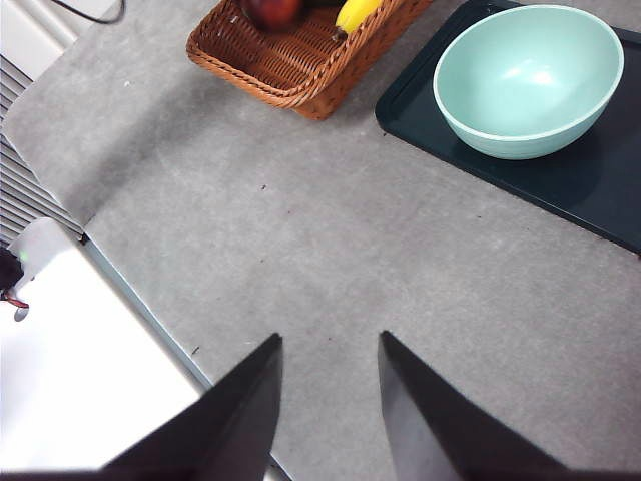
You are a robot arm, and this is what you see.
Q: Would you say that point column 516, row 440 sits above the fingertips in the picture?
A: No.
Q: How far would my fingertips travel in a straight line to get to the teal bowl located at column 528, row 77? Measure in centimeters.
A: Something like 32.6 cm.
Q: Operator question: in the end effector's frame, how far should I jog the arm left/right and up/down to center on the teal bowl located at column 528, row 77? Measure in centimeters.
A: Move 15.9 cm to the right and 6.1 cm up.
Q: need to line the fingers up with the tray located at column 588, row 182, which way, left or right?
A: The answer is right.
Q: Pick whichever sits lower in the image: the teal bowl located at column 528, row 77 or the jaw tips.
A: In the image, the jaw tips appear lower than the teal bowl located at column 528, row 77.
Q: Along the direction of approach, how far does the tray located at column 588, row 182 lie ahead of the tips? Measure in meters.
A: Roughly 0.203 m ahead of the tips.
